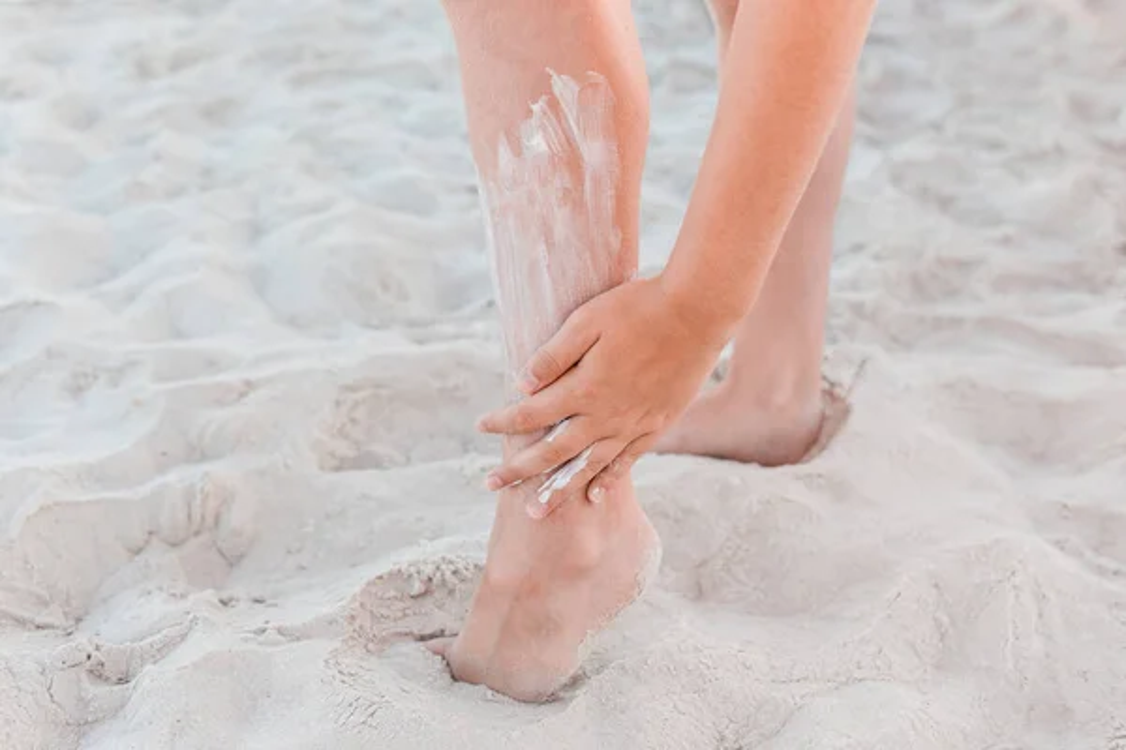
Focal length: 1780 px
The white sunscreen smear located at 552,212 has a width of 7.9 centimeters.
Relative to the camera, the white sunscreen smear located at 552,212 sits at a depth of 105.6 centimeters.
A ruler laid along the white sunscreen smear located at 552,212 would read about 19.0 centimeters.
